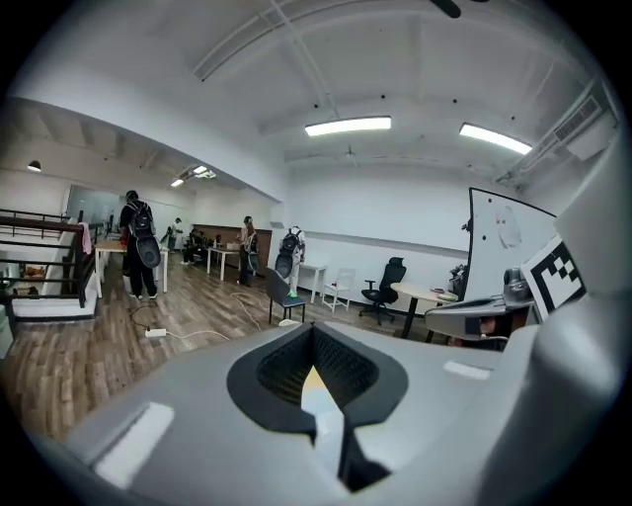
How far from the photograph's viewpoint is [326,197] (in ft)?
11.574

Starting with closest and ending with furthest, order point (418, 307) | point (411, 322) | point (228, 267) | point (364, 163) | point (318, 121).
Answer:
point (411, 322) < point (318, 121) < point (418, 307) < point (364, 163) < point (228, 267)

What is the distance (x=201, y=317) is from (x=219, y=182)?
214.00 inches

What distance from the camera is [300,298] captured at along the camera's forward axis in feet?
6.366

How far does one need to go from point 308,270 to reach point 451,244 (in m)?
3.347

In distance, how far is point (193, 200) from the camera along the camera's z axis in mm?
5451

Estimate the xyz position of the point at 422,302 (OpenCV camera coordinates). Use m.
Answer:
(2.315, 1.109, 2.660)

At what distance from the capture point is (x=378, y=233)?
3.050 meters

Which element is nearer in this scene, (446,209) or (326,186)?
(446,209)

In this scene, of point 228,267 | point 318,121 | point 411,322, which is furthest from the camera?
point 228,267

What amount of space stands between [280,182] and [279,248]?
188.5 cm

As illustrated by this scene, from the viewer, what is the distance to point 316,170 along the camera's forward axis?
3.642 m

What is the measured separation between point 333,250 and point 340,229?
51.9cm

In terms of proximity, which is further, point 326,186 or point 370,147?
point 326,186

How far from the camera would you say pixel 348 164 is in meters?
3.311

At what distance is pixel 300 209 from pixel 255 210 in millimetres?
1691

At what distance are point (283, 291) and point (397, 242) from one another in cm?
257.6

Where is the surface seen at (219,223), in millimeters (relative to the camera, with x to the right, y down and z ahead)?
(-3633, -1052, 5183)

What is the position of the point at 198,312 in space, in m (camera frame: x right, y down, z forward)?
(-1.644, 0.893, 1.741)

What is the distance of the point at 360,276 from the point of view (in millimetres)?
3231

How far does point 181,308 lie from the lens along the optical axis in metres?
1.678

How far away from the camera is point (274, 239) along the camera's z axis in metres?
4.058
